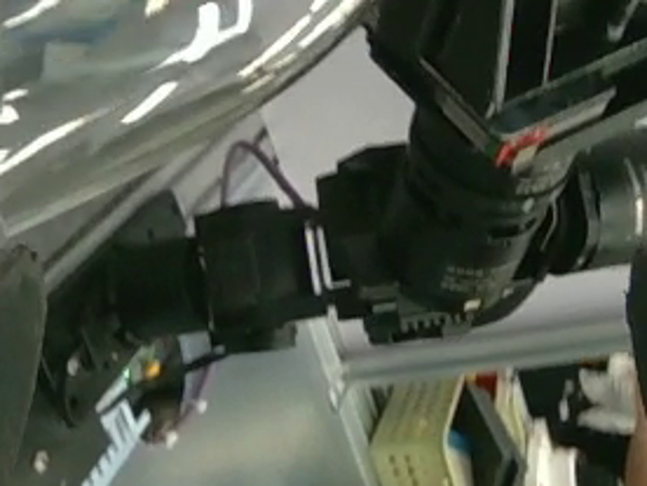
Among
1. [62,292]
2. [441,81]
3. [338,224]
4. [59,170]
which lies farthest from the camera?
[62,292]

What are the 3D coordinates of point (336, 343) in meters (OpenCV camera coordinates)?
(0.013, 0.094, 0.983)

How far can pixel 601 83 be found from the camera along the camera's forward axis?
0.308 metres

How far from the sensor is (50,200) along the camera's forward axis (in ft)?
0.585

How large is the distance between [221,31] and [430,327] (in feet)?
0.887

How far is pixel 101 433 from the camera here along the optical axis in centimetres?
63.2

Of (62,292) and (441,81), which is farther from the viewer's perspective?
(62,292)

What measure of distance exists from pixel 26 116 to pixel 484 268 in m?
0.239

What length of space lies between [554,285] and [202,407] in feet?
1.138

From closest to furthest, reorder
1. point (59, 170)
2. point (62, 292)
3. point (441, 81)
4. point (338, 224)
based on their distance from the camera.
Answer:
point (59, 170) → point (441, 81) → point (338, 224) → point (62, 292)

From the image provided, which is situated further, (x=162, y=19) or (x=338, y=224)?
(x=338, y=224)

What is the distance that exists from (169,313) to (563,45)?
0.380 m

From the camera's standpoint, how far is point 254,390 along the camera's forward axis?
2.726 ft

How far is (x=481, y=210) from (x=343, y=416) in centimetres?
66.9

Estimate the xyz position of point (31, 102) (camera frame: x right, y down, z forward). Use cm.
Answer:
(-4.8, -2.3, 16.7)

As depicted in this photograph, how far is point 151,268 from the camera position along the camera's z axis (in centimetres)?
63.2

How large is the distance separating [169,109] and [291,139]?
0.759 m

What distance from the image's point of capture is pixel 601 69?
12.31 inches

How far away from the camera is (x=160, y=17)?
0.579 ft

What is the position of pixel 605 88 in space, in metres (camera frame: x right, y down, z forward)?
(0.087, -0.048, 0.307)

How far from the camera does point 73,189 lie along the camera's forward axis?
0.180 meters

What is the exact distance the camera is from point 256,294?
0.586 meters
